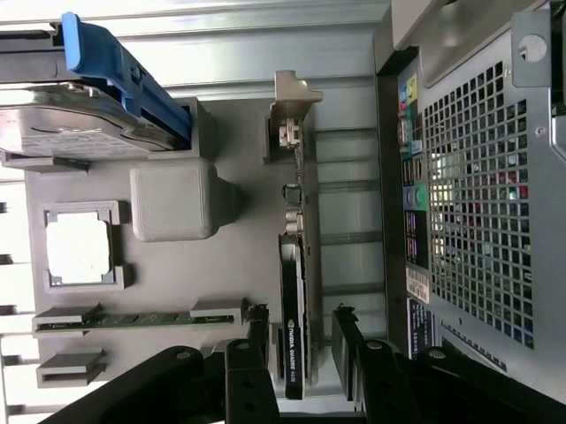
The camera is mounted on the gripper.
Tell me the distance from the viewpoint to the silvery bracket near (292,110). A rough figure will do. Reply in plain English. The distance between the lens and the silvery bracket near (292,110) is 6 inches.
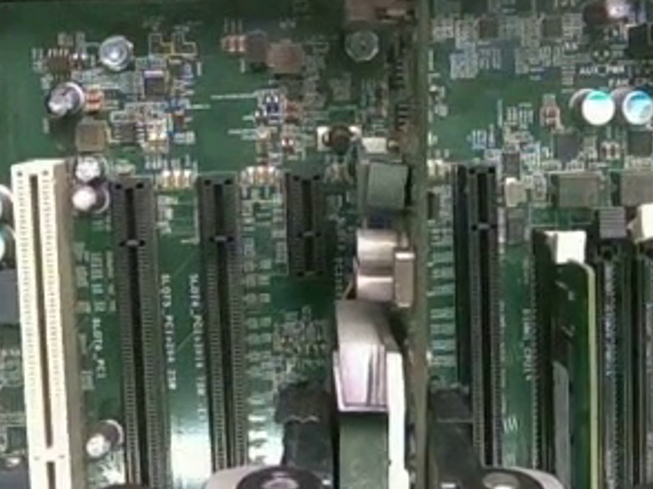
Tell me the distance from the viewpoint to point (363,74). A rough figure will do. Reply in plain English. The distance between the lens and point (363,74) is 8 inches.
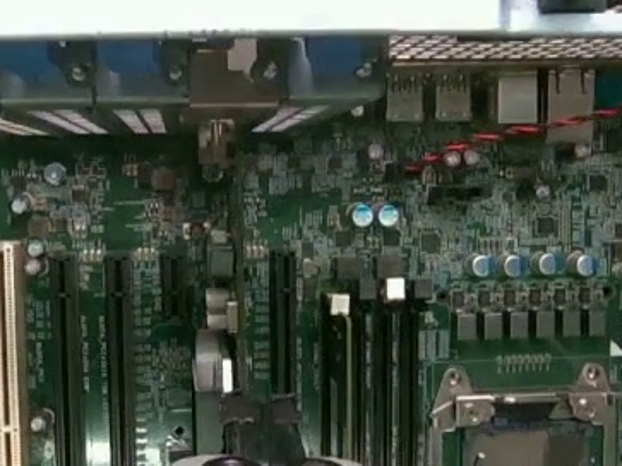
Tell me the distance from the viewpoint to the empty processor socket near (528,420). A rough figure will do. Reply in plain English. The distance between the lens and the empty processor socket near (528,420) is 11 inches.
